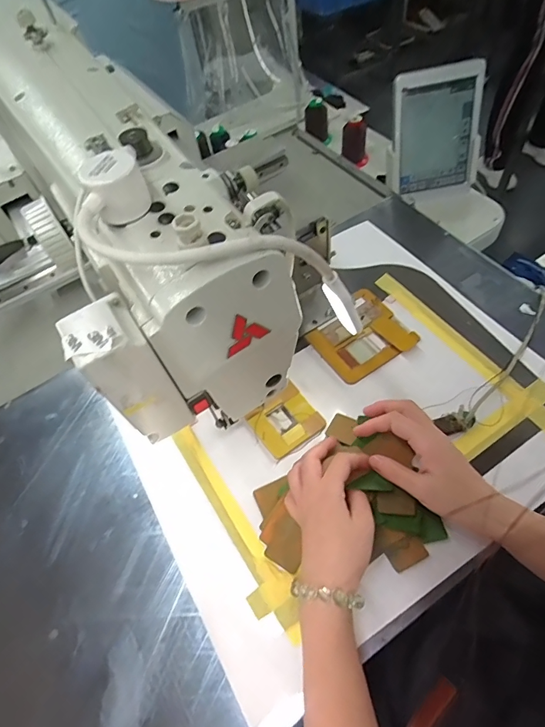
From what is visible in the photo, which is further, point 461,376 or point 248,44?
point 248,44

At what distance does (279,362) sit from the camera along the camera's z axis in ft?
1.212

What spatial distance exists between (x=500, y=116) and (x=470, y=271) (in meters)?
1.553

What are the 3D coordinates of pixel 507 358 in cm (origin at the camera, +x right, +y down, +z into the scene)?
(28.3, -0.6, 49.9)

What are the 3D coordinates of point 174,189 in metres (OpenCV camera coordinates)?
(-0.072, -0.128, 0.306)

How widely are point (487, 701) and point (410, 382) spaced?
32.3cm

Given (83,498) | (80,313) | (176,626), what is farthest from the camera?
(83,498)

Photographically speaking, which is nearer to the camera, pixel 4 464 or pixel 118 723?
pixel 118 723

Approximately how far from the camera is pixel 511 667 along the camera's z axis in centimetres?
41.1

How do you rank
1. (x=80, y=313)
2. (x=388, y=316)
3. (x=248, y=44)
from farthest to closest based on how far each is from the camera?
(x=248, y=44)
(x=388, y=316)
(x=80, y=313)

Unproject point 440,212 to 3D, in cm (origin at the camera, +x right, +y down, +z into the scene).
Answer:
(34.8, -31.1, 85.6)

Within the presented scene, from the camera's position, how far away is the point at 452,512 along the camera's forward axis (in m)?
0.361

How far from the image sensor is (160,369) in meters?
0.294

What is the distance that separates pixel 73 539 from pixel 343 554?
287mm

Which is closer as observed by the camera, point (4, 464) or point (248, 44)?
point (4, 464)

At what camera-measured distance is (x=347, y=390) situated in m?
0.492

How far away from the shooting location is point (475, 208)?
82.0cm

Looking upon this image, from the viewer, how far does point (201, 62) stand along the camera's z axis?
88.4 cm

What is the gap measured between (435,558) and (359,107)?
5.191ft

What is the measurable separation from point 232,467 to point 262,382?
0.128 metres

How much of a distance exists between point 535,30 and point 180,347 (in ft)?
5.982

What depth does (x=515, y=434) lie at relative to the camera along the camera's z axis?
0.453 metres

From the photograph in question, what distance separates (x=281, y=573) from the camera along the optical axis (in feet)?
1.298
